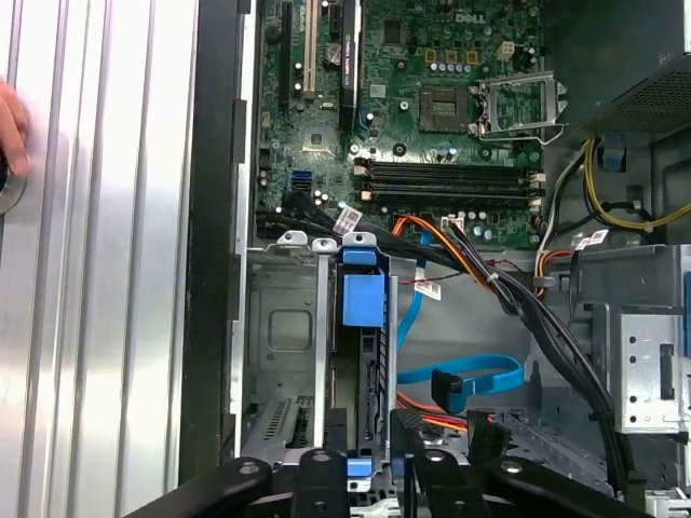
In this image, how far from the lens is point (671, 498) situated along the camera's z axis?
21.3cm

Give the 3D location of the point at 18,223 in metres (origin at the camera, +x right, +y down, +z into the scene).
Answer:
(-0.287, -0.035, 0.374)

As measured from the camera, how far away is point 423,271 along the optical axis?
0.32 meters

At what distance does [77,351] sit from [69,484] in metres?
0.11

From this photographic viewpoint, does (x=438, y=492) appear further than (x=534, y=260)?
No

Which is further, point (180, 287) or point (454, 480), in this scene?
point (180, 287)

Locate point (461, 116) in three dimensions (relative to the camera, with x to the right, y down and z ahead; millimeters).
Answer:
(103, -129, 371)

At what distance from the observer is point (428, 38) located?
1.236 ft

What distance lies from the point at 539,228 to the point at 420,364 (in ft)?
0.51

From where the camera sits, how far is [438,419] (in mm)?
265

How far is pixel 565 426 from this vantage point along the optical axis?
13.05 inches

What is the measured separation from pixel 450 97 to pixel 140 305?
0.33 m

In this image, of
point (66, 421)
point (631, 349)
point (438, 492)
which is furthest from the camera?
point (66, 421)

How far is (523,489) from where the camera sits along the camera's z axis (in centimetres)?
10.1

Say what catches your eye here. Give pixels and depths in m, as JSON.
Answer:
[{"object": "drive cage", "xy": [283, 357], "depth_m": 0.373}]

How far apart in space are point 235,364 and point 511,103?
32.2 cm

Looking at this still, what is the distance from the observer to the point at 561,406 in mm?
338

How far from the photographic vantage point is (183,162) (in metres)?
0.39
